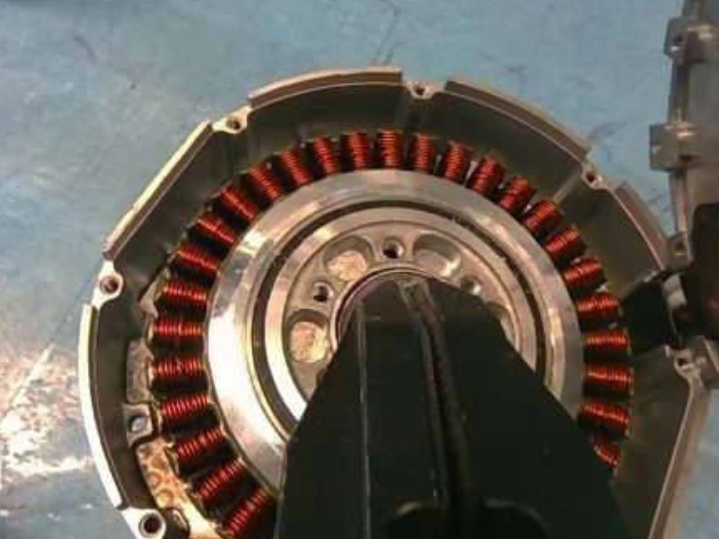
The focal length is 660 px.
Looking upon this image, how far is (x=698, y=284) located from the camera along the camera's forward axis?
10.3 centimetres

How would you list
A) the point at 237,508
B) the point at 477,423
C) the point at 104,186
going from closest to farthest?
the point at 477,423, the point at 237,508, the point at 104,186

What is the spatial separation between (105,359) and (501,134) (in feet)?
0.26

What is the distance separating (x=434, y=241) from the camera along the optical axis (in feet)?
0.38

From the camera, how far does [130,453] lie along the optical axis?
107mm

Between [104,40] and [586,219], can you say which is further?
[104,40]

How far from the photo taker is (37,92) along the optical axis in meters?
0.15

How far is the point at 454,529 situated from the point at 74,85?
0.14 meters

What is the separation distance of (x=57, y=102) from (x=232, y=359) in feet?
0.27

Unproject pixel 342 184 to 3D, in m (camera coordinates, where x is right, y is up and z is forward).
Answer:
(-0.003, 0.015, 0.118)

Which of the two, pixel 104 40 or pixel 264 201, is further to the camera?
pixel 104 40

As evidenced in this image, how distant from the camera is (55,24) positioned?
15.6 centimetres

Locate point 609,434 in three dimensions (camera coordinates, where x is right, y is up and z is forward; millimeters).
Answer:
(42, -27, 113)

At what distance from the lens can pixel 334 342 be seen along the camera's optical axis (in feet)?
0.34

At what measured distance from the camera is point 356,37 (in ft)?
0.54

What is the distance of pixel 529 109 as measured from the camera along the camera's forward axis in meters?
0.12

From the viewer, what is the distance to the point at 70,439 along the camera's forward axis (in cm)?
12.4

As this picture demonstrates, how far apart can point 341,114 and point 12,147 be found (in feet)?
0.25

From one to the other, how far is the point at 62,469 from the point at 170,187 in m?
0.06

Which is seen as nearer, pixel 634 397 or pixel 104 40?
pixel 634 397

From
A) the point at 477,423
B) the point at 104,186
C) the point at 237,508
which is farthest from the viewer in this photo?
the point at 104,186

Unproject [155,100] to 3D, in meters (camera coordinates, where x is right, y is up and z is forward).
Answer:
(-0.048, 0.040, 0.152)
